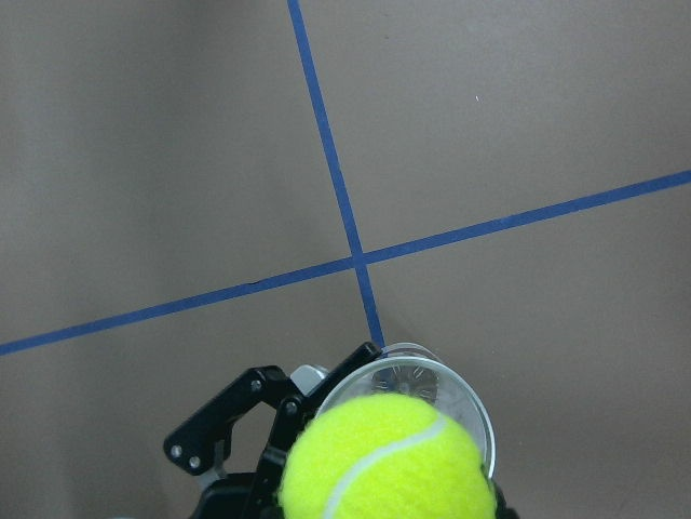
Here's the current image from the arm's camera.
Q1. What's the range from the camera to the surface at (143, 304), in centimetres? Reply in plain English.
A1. In this image, the depth of the surface at (143, 304) is roughly 45.8 cm.

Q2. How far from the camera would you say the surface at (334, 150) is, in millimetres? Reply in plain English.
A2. The z-distance from the camera to the surface at (334, 150) is 441 mm.

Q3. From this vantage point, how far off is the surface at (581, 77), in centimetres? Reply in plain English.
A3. The surface at (581, 77) is at a depth of 41.3 cm.

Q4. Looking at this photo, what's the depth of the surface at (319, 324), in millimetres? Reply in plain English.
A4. The estimated depth of the surface at (319, 324) from the camera is 432 mm.

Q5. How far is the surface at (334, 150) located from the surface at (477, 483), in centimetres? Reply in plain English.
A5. The vector from the surface at (334, 150) to the surface at (477, 483) has a length of 33.9 cm.

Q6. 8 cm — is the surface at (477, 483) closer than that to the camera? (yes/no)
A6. no

